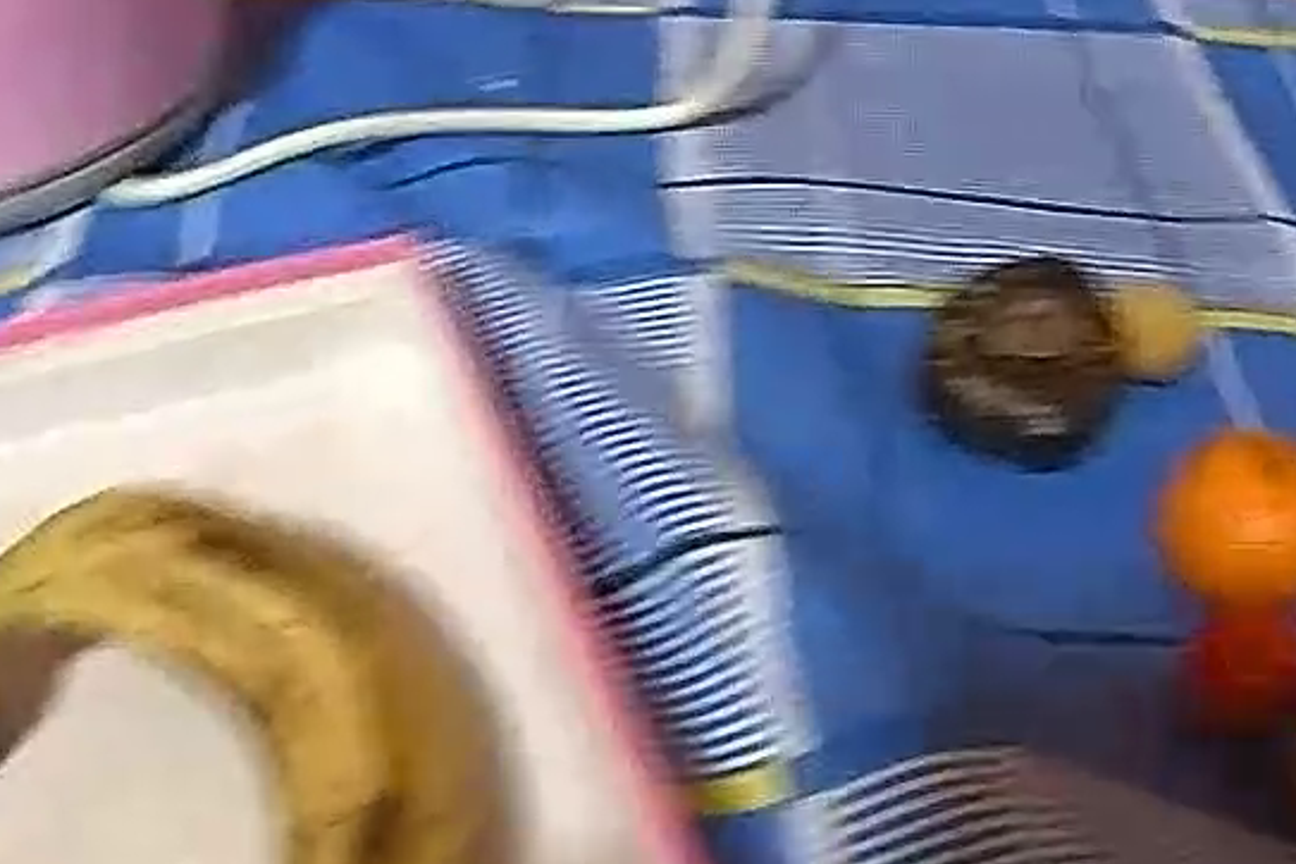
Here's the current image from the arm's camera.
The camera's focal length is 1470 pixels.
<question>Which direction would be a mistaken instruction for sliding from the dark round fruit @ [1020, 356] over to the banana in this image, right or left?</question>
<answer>right</answer>
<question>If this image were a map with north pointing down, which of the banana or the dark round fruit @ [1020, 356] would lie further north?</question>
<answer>the banana</answer>
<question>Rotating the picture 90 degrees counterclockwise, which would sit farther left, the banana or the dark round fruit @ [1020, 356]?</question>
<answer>the dark round fruit</answer>
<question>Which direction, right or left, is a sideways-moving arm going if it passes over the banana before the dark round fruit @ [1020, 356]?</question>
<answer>right</answer>
